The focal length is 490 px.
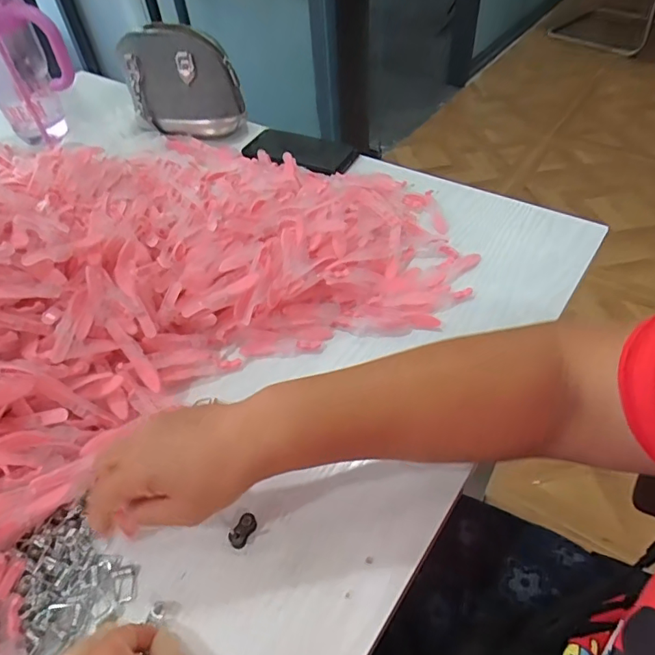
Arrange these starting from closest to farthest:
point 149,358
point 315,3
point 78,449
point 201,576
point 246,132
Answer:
point 201,576 → point 78,449 → point 149,358 → point 246,132 → point 315,3

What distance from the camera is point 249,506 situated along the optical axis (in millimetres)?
372

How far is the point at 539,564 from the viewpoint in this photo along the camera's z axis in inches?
18.49

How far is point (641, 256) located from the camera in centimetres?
206.2

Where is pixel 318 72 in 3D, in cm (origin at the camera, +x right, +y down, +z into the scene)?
(-3.9, -104.1, 202.9)

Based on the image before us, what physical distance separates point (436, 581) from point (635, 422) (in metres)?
0.316

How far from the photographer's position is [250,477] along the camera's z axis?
0.999 ft

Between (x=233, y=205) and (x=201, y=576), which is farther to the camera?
(x=233, y=205)

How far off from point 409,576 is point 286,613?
8.7cm

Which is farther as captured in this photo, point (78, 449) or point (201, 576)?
point (78, 449)

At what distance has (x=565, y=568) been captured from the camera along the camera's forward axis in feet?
1.522

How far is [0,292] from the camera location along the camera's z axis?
392 millimetres

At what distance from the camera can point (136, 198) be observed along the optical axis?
58.1 centimetres

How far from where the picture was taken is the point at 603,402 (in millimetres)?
288

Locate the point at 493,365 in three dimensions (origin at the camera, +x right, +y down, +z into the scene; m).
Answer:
(0.107, 0.025, 0.318)

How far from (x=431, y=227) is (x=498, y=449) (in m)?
0.344

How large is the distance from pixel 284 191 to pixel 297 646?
0.460 m

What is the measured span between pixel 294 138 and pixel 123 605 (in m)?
0.647

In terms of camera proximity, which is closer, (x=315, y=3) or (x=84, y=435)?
(x=84, y=435)

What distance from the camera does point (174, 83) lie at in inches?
28.72

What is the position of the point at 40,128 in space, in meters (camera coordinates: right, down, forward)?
(-0.452, -0.313, 0.779)

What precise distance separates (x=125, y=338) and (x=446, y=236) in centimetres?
36.8

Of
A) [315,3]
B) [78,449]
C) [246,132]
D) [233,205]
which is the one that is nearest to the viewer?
[78,449]
